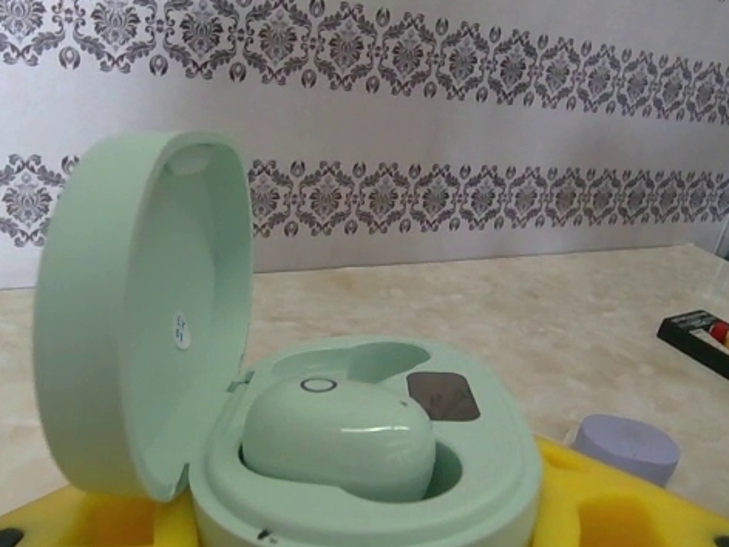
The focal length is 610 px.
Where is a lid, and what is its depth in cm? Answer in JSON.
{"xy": [108, 419], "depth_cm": 5.1}
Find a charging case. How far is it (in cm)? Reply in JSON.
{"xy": [142, 336], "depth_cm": 7.0}
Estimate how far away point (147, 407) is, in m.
0.066
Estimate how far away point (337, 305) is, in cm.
52.0
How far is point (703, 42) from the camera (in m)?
0.687
